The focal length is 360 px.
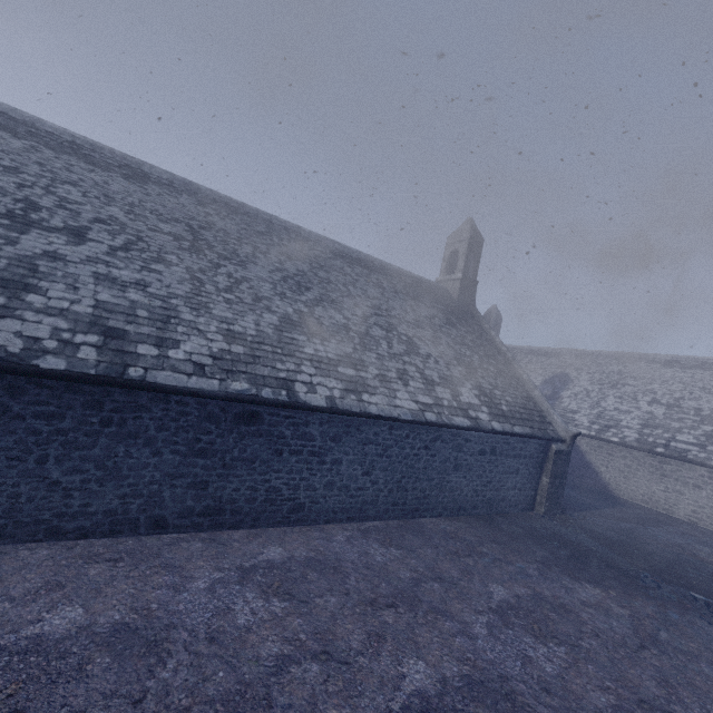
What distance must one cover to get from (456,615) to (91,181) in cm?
1351

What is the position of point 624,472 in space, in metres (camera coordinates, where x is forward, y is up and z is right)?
(19.41, -6.34, 14.59)

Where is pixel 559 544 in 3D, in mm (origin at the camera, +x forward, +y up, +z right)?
(10688, -5628, 6095)

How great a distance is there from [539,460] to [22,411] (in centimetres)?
1480

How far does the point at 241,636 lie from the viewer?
487cm

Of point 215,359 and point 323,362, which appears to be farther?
point 323,362

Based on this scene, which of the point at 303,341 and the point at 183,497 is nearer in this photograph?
the point at 183,497

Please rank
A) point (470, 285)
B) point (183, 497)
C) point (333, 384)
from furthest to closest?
point (470, 285)
point (333, 384)
point (183, 497)

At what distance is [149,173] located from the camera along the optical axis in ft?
38.0

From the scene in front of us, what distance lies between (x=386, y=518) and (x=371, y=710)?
5609 mm

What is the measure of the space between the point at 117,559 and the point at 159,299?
5076mm

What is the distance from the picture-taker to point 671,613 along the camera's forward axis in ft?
26.1

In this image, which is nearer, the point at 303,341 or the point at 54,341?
the point at 54,341

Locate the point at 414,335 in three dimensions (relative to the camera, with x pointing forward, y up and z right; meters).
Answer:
(13.20, 0.76, 2.16)

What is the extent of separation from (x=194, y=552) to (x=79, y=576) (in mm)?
1704

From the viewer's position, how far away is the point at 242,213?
13062 millimetres

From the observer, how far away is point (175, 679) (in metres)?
4.08

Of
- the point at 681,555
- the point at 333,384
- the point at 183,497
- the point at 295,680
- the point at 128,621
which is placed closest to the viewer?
the point at 295,680

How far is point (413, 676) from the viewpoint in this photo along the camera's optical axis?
4.80 m

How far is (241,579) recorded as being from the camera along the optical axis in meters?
6.05

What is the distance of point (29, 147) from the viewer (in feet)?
31.1

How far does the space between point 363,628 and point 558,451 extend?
10930mm

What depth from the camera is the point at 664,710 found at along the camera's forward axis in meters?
5.12
